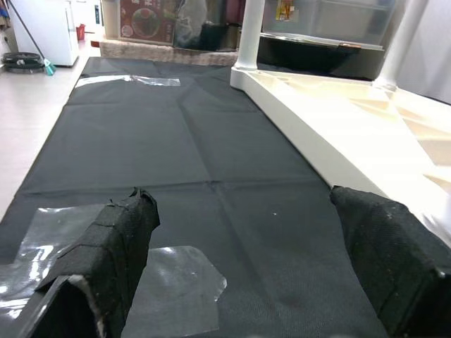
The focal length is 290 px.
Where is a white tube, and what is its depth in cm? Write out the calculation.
Position in the image: (246, 63)
Opposite edges: (241, 33), (259, 36)
Apparent size = sqrt((259 - 241)^2 + (36 - 33)^2) = 18 px
Actual size ≈ 3.6 cm
Distance from the camera = focal length * actual size / apparent size = 290 * 3.6 / 18 = 58.0 cm
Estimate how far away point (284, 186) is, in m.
0.263
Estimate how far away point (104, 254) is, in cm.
6.6
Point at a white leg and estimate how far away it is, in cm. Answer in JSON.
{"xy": [385, 81], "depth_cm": 65.3}
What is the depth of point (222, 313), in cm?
14.5
